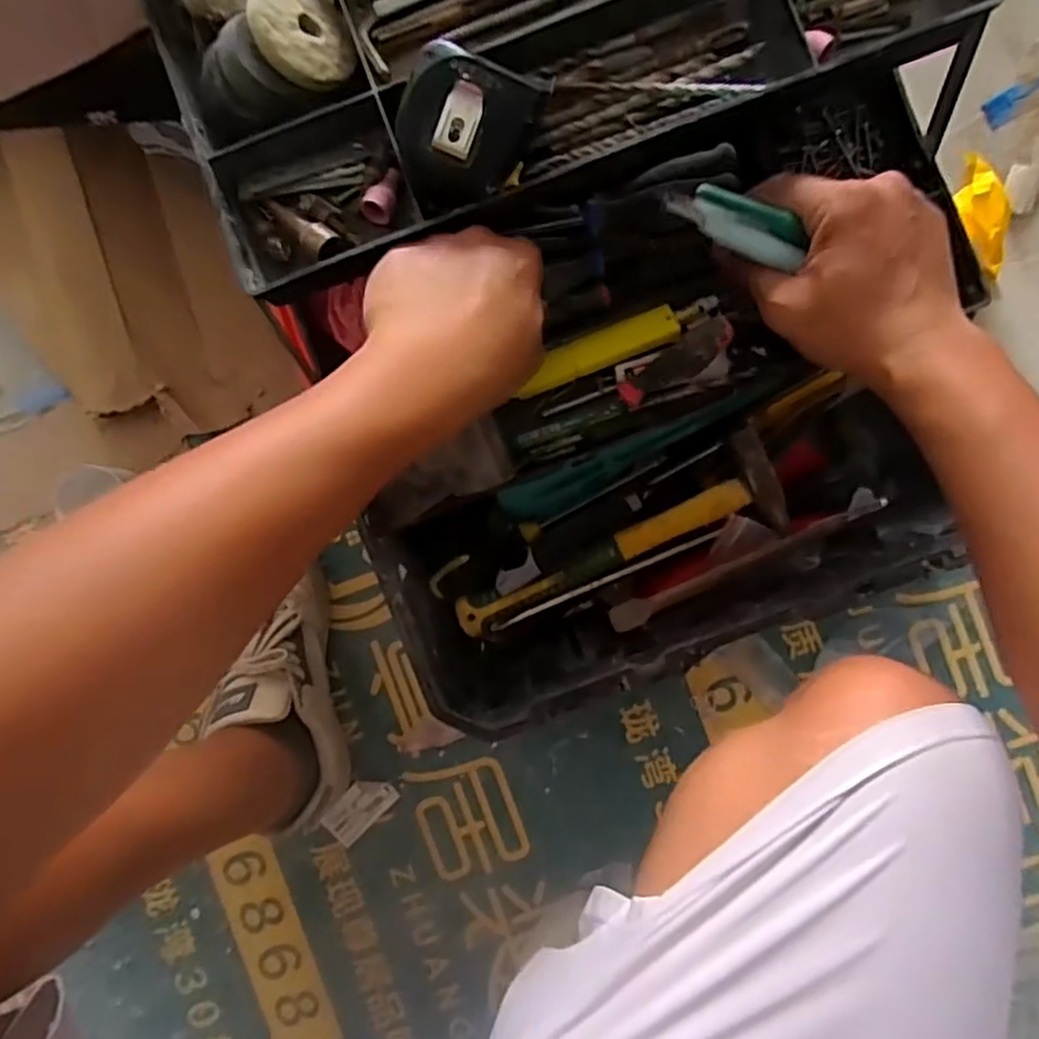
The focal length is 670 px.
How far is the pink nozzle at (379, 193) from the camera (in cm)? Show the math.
Edge pixels: (391, 166), (381, 226)
Real size ≈ 3.4 cm
Apparent size = √((391 - 381)² + (226 - 166)²) = 61 px
Depth = focal length · real size / apparent size = 670 · 3.4 / 61 = 37.3 cm
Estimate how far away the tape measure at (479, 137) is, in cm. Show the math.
Edge pixels: (490, 61), (427, 213)
Real size ≈ 8.6 cm
Apparent size = √((490 - 427)² + (213 - 61)²) = 165 px
Depth = focal length · real size / apparent size = 670 · 8.6 / 165 = 34.9 cm
